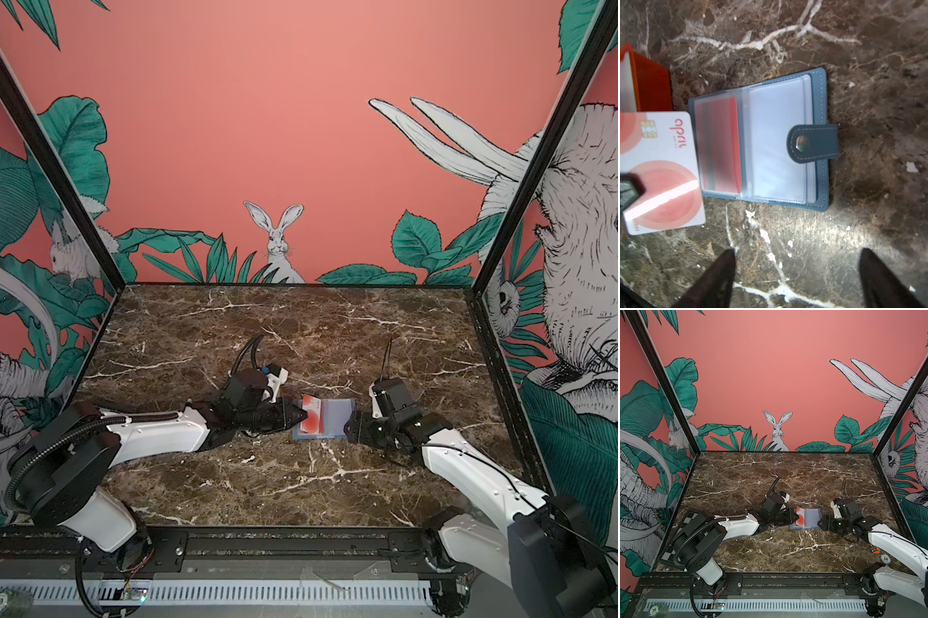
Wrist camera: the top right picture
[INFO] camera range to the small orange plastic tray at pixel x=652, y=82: 19.6 cm
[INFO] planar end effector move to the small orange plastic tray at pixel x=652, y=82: 16.0 cm to the left and 7.2 cm up
